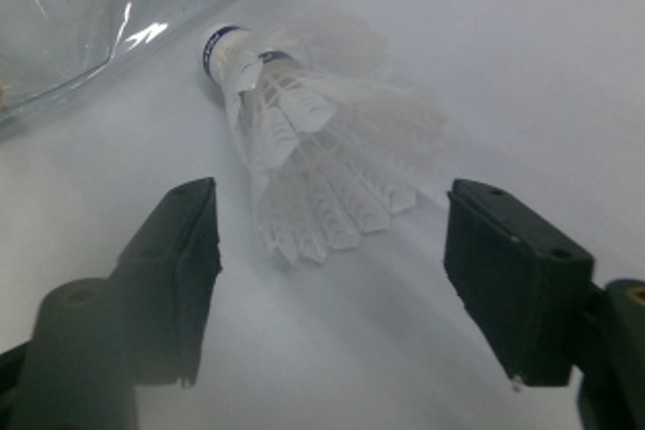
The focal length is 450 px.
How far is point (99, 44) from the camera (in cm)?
22.2
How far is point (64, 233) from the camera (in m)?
0.17
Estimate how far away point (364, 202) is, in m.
0.16
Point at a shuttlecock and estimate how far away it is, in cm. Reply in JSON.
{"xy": [337, 132], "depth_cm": 17.1}
